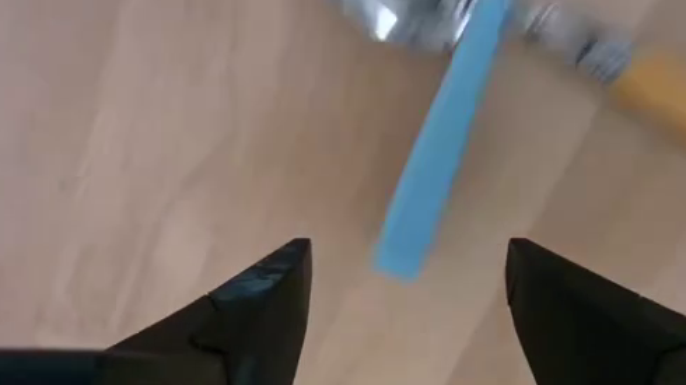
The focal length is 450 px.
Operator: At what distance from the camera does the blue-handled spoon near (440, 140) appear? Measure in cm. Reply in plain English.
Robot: Depth: 12.8 centimeters.
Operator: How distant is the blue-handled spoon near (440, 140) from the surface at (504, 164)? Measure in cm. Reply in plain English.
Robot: Somewhere around 2.4 centimeters.
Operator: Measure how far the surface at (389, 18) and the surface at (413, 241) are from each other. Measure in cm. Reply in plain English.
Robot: About 6.4 centimeters.
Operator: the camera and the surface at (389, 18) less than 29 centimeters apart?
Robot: yep
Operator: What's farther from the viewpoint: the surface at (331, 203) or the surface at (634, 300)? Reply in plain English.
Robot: The surface at (331, 203) is further.
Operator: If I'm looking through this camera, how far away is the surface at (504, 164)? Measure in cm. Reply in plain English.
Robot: 13.7 centimeters or so.
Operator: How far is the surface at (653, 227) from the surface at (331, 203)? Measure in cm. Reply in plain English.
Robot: 10.3 centimeters
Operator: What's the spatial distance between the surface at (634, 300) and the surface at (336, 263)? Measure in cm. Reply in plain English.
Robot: I get 9.3 centimeters.
